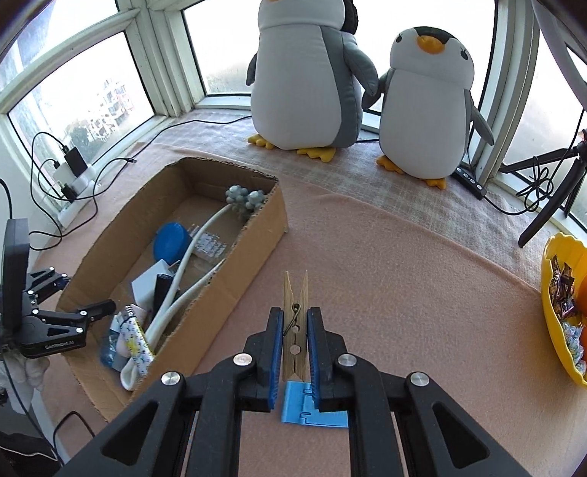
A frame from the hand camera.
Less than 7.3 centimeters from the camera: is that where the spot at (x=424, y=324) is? no
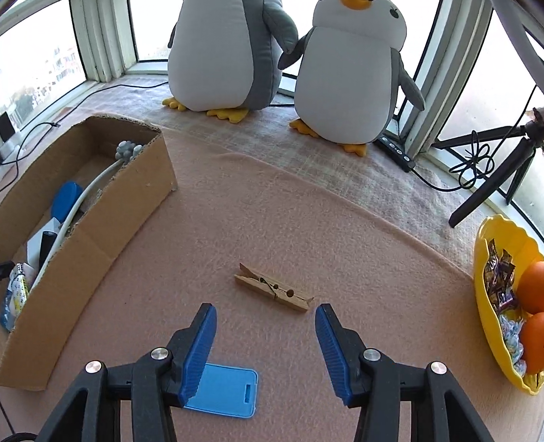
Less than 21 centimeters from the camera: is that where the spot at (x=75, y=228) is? yes
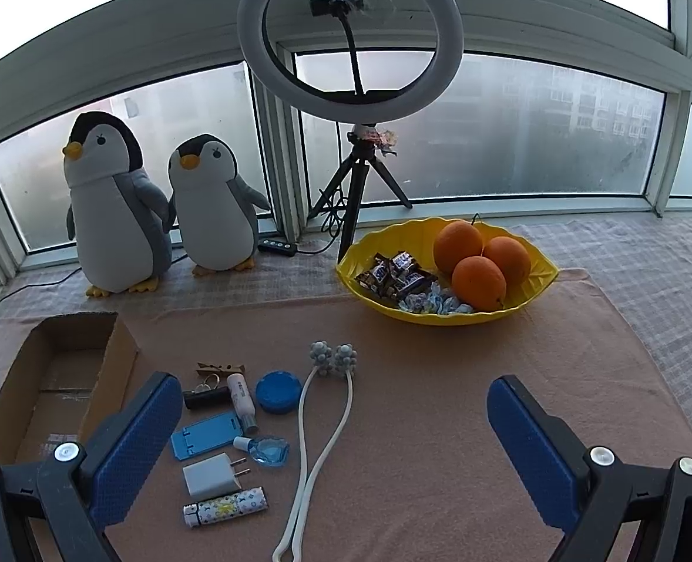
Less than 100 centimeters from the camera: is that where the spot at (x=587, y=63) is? yes
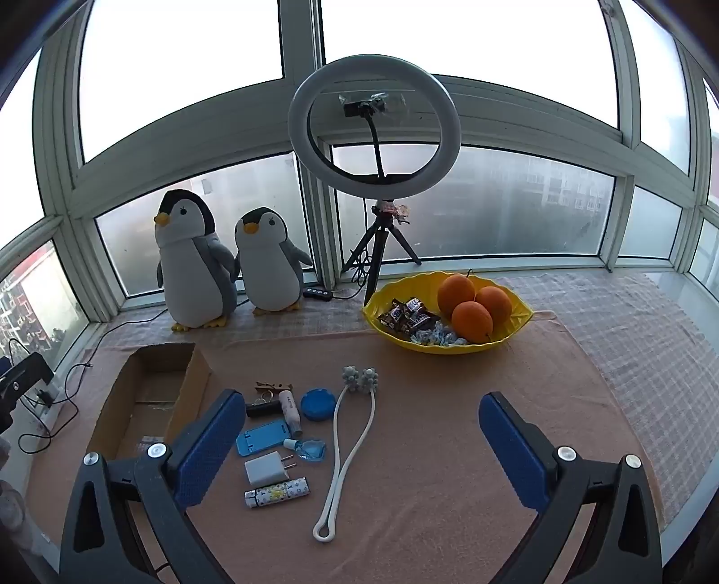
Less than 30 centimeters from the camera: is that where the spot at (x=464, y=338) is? no
